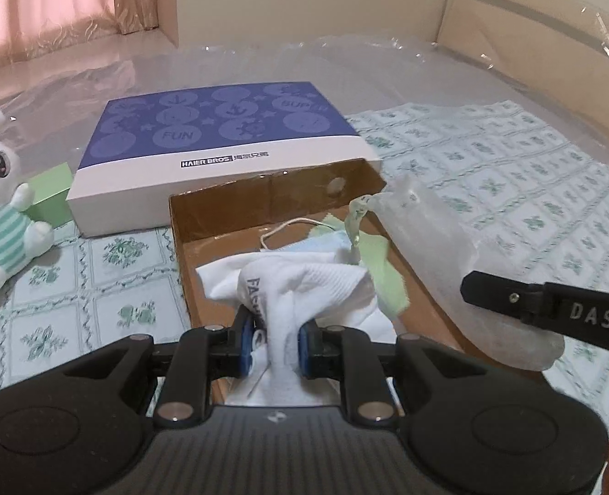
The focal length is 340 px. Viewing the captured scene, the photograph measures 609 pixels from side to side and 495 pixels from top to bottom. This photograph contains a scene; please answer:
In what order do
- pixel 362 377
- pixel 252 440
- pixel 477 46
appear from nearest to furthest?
pixel 252 440 → pixel 362 377 → pixel 477 46

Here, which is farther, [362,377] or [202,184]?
[202,184]

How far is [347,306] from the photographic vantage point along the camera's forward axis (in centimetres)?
13.6

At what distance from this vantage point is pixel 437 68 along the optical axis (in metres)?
0.966

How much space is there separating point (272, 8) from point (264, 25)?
7.0 cm

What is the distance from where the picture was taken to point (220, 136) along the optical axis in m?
0.386

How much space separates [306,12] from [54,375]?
1308 millimetres

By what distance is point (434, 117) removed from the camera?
62.5 centimetres

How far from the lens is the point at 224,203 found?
0.325m

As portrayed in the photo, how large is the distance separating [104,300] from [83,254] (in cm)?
7.3

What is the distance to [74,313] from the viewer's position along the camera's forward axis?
0.265 metres

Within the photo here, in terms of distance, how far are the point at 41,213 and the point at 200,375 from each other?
375 mm

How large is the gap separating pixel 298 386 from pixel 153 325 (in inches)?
7.89

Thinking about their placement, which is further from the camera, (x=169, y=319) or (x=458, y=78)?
(x=458, y=78)

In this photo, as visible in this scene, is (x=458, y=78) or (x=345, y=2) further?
(x=345, y=2)

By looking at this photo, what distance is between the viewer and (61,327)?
252mm

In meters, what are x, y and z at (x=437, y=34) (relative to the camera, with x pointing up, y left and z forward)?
(1.022, -0.674, 1.346)

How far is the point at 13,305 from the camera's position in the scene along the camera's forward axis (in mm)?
252

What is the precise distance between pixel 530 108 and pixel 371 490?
3.873 feet

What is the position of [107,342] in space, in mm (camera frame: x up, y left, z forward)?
(-84, 168, 253)

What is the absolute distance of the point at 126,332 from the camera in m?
0.263

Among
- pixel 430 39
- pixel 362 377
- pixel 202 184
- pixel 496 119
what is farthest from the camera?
pixel 430 39

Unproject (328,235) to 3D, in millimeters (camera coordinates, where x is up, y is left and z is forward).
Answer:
(11, -23, 331)
